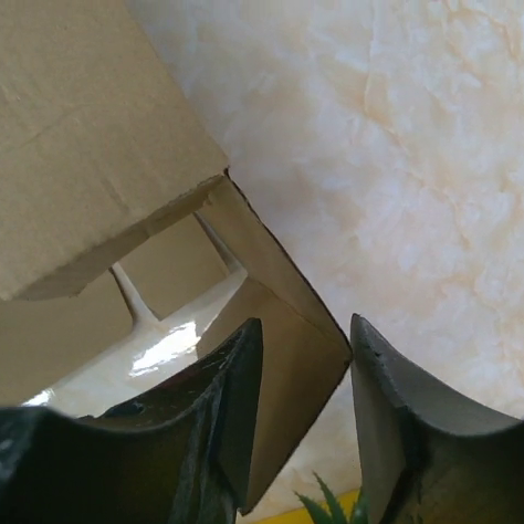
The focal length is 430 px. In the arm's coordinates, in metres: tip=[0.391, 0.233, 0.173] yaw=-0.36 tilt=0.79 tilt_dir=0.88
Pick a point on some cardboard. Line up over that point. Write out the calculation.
Cardboard: pixel (87, 146)
Spot straight below the gripper: (237, 268)
Gap right in the image ≈ -0.061 m
Gap up in the image ≈ 0.054 m
Image right, in the arm's axes = (cos(yaw), sin(yaw)) = (cos(-0.36), sin(-0.36)) = (0.936, -0.352)
Image up, in the arm's axes = (-sin(yaw), cos(yaw)) = (0.352, 0.936)
Move = gap right × image right + gap up × image up = -0.061 × (0.936, -0.352) + 0.054 × (0.352, 0.936) = (-0.038, 0.072) m
Target = tip + move = (0.391, 0.233) + (-0.038, 0.072) = (0.353, 0.305) m
Distance to move = √((-0.038)² + 0.072²) = 0.081 m
Lined up before the move (within 0.02 m)? 0.081 ≥ 0.02, so no
